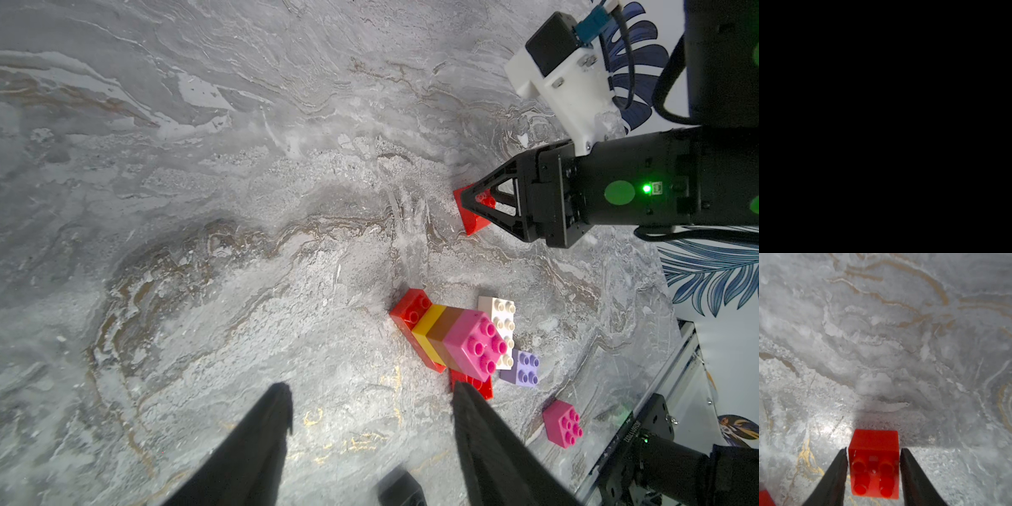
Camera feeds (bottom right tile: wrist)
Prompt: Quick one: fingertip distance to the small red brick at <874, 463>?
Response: 1.1 cm

